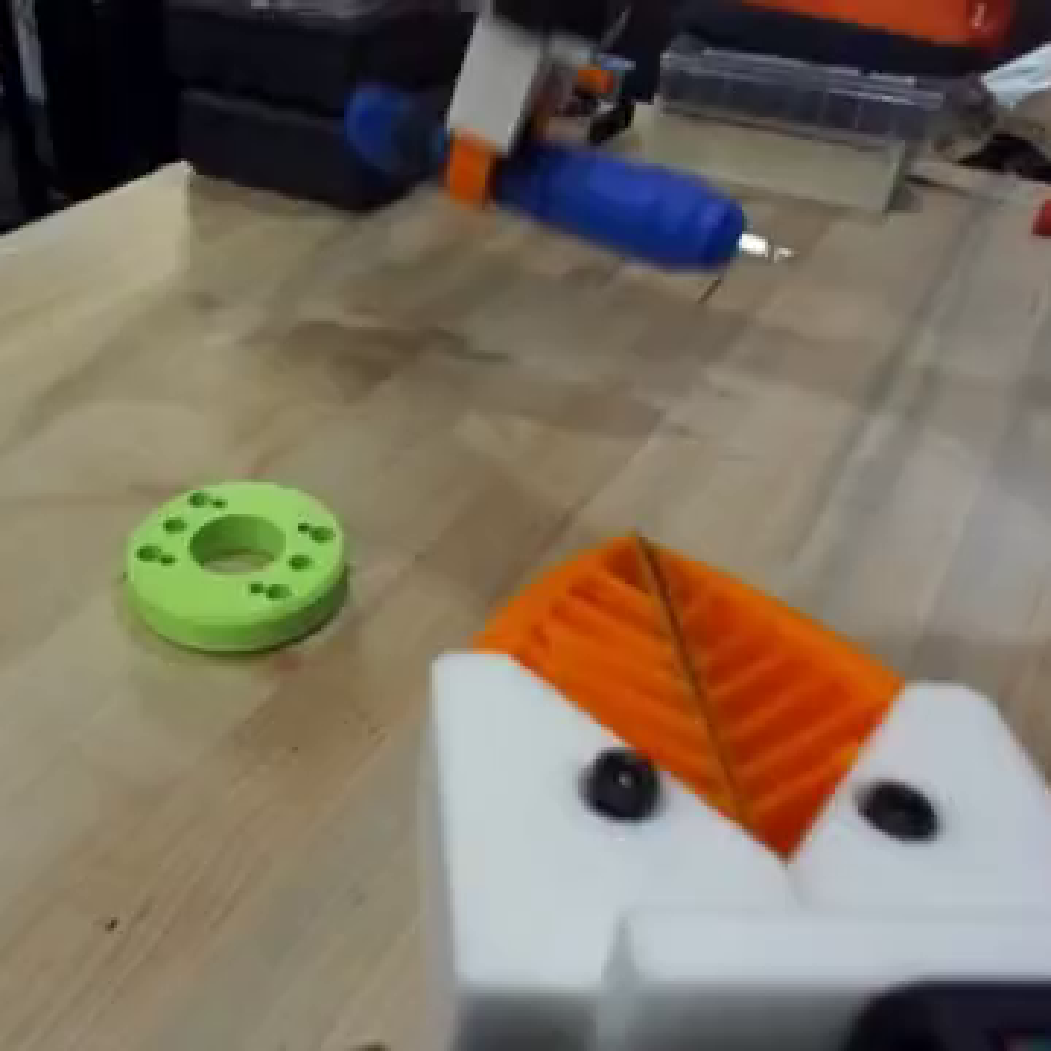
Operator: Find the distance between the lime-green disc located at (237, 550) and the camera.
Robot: 44.7 centimeters
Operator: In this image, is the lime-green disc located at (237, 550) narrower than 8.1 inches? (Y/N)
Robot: Y
